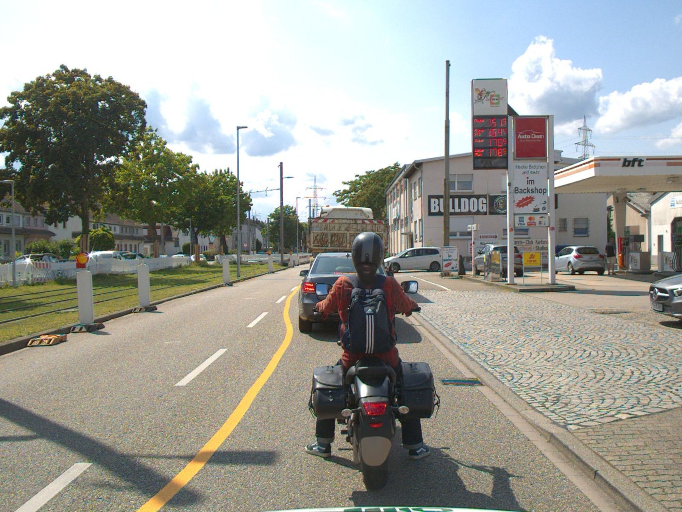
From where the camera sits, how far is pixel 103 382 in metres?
8.50

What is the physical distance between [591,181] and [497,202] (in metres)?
17.9

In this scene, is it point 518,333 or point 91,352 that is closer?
point 91,352

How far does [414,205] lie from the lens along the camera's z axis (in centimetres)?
5516

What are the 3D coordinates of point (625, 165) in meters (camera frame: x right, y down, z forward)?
(11.82, -3.57, 28.25)

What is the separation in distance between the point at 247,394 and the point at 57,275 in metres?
31.9

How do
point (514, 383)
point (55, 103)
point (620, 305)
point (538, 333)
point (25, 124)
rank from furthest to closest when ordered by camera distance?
point (25, 124) > point (55, 103) > point (620, 305) > point (538, 333) > point (514, 383)

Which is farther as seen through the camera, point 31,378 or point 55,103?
point 55,103

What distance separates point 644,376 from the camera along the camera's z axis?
25.8 ft

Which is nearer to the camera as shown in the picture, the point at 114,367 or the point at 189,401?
the point at 189,401

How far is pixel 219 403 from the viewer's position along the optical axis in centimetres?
714

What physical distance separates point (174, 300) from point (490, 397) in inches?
652

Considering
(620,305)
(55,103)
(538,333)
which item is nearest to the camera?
(538,333)

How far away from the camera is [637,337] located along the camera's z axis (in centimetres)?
1091

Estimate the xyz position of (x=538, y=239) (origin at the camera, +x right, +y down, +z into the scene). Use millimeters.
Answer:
(14323, -1172, 49551)

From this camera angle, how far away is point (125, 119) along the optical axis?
42053mm

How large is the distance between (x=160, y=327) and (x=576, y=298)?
39.0 ft

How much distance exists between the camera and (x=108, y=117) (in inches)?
1545

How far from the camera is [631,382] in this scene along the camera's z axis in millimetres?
7620

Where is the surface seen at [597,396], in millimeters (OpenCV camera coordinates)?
(2669, 1386, 7087)

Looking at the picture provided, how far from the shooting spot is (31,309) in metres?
20.2

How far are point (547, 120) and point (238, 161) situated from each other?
21.4m

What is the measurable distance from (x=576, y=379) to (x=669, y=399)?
1.43m
